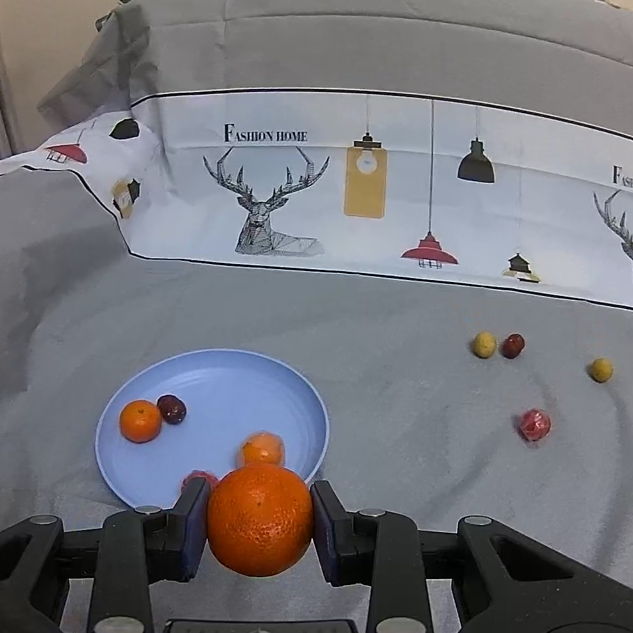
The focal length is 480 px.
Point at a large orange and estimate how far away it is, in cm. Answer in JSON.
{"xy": [259, 520], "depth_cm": 12.0}
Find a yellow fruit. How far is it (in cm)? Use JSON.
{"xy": [483, 346], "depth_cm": 47.5}
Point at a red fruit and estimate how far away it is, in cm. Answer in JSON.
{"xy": [533, 424], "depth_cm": 38.7}
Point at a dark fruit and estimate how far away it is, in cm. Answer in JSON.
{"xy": [171, 407], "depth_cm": 42.6}
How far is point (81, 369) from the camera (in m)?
0.499
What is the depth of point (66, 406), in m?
0.456
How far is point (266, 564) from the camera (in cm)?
11.9
